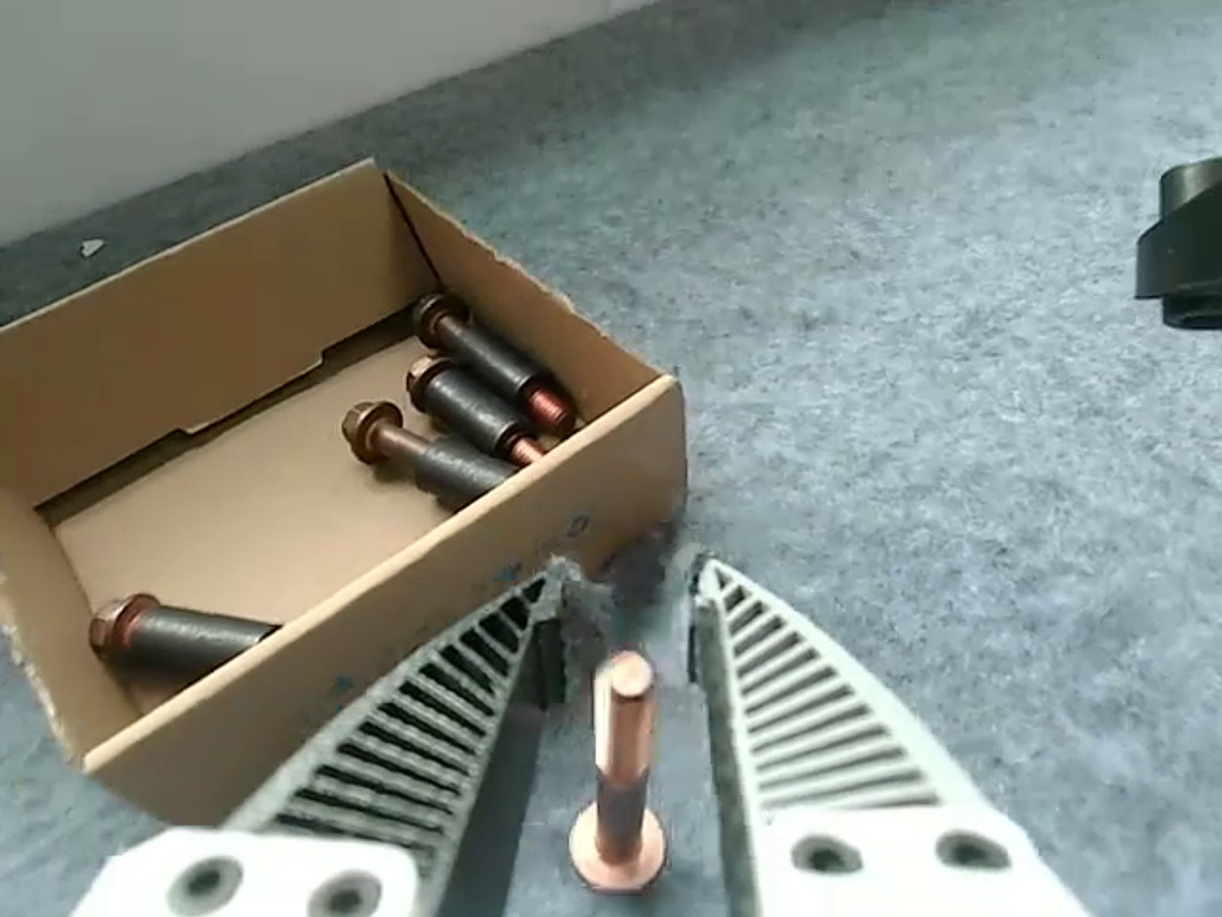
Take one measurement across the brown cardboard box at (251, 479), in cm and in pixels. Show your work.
True size ≈ 15.3 cm
Edge pixels: (11, 641), (541, 285)
Size in the image = √((541 − 11)² + (641 − 285)²) = 638 px
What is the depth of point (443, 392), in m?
0.264
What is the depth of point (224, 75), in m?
0.392
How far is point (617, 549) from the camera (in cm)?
23.6
